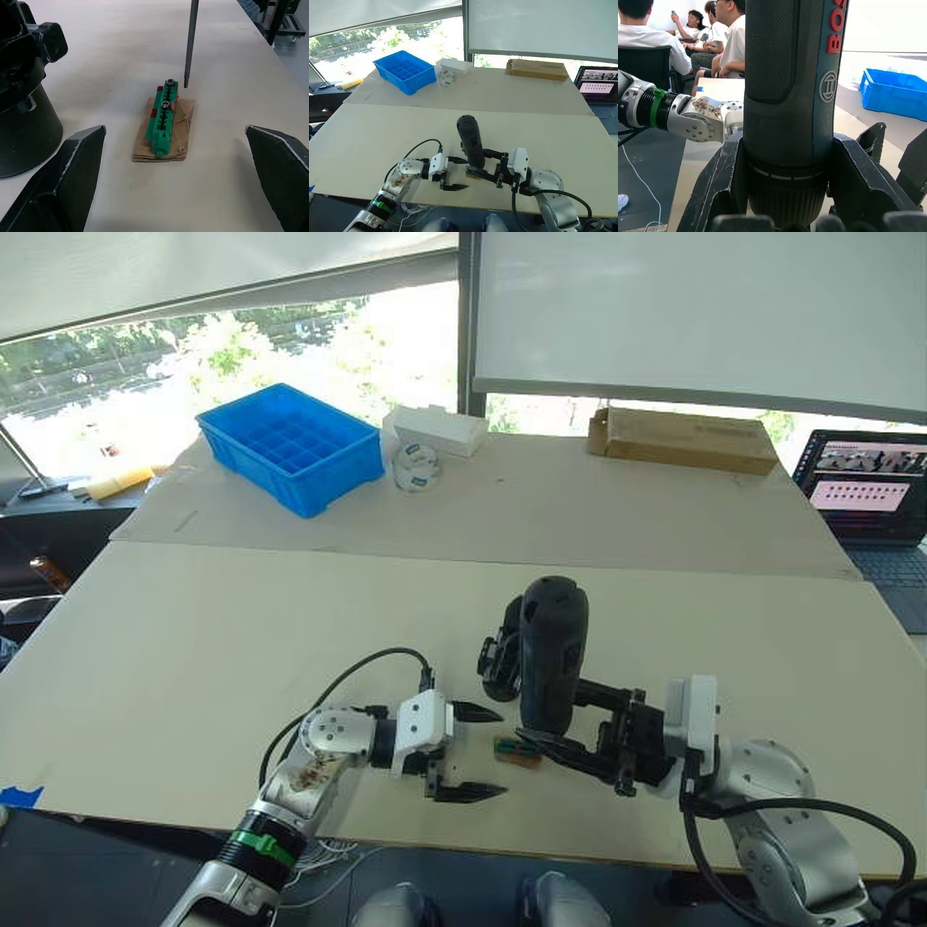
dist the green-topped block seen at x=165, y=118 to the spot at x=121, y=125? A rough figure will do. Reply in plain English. I'd say 3 cm.
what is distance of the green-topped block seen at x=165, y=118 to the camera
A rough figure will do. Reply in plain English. Close to 11 cm.
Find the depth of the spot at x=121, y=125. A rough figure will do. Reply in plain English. Its depth is about 12 cm.
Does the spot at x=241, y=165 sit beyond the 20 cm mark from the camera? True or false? False
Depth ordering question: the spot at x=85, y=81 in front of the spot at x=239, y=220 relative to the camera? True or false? False
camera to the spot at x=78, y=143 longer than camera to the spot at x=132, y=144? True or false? False
